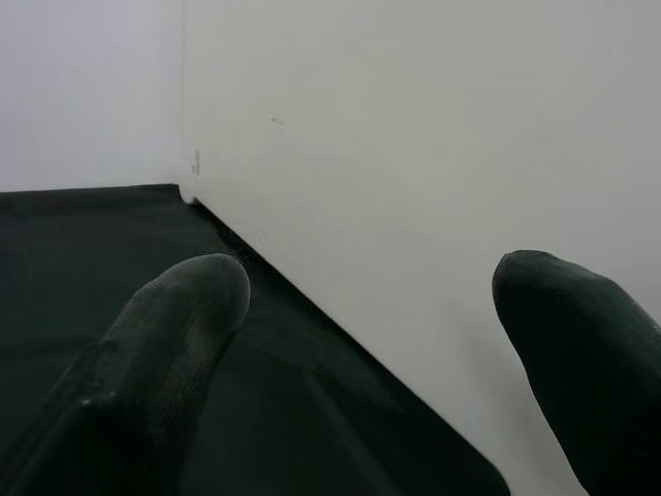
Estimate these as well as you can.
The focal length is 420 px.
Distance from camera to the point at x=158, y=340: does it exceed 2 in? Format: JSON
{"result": true}
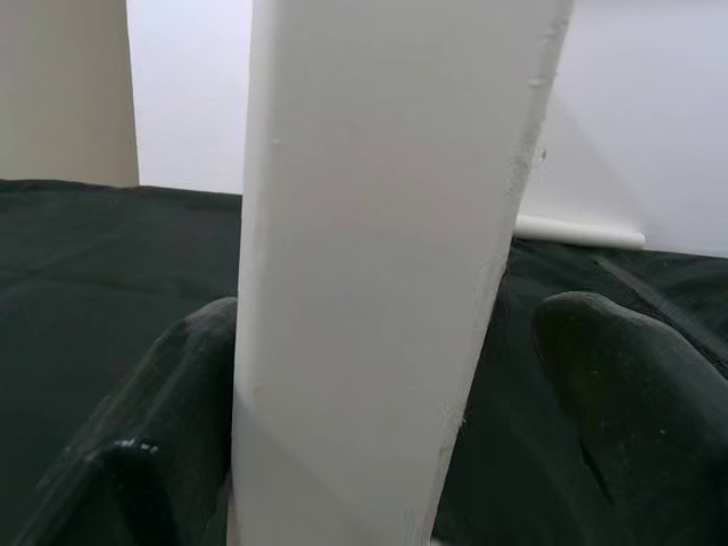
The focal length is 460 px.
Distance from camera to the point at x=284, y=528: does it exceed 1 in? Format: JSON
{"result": true}
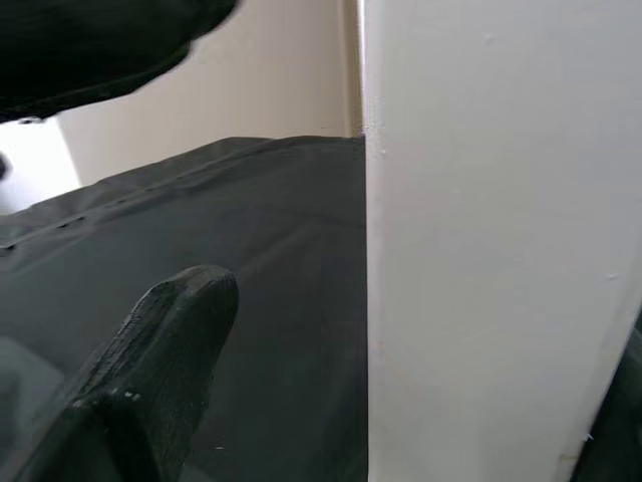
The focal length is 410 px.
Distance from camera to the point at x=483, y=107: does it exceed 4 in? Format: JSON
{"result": false}
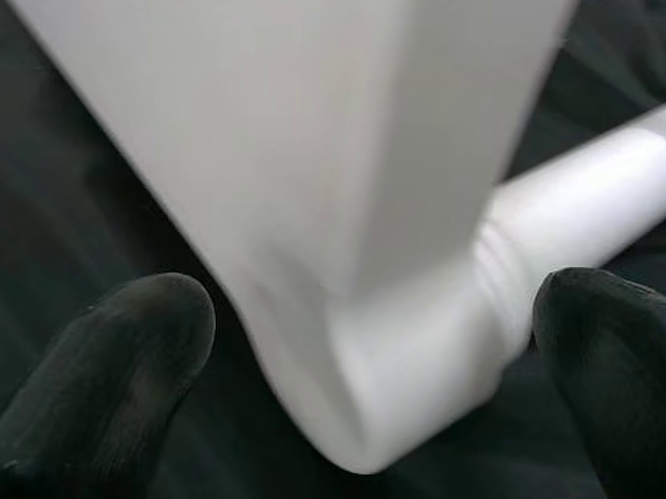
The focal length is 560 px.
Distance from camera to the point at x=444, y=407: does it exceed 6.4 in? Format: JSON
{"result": false}
